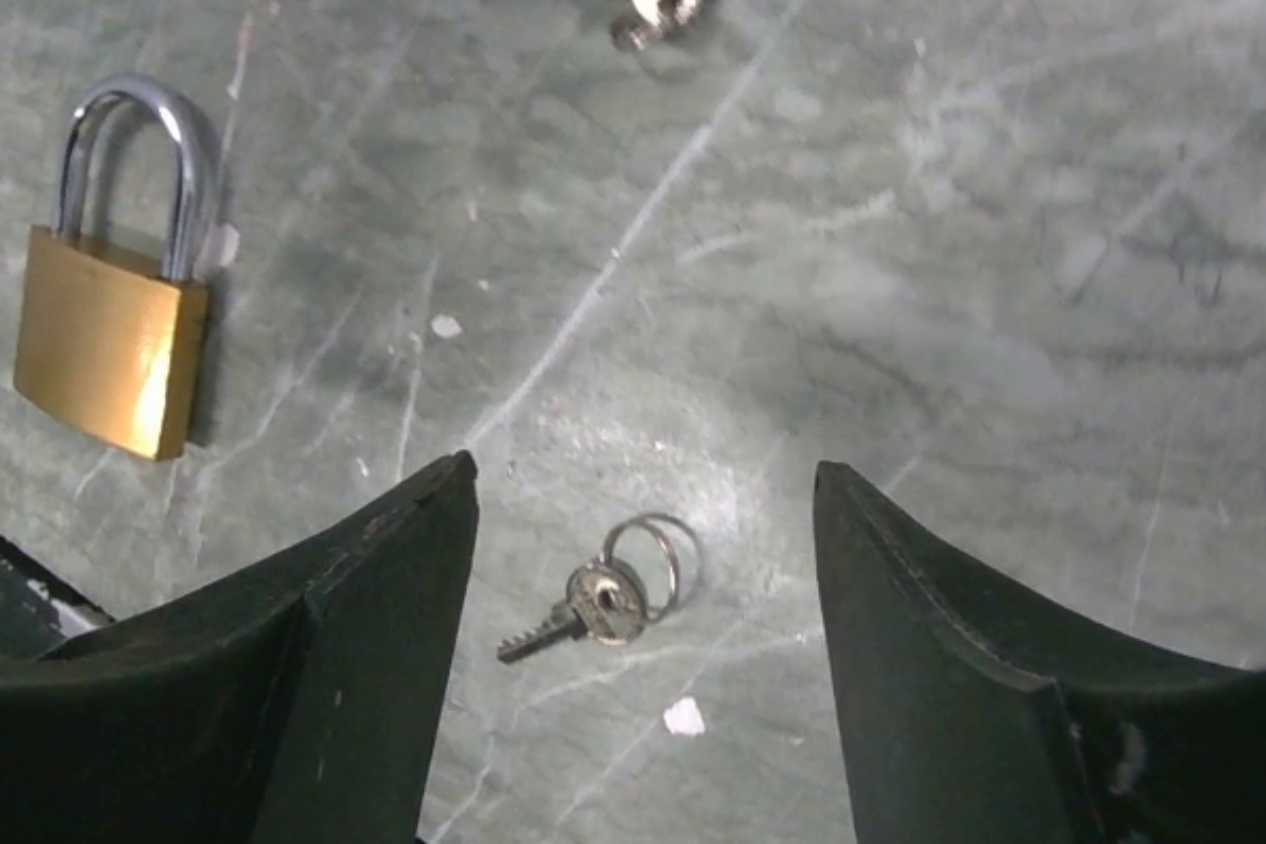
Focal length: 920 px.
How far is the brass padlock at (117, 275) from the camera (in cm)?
25.3
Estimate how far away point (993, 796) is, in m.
0.063
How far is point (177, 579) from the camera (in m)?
0.274
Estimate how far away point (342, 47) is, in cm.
22.8
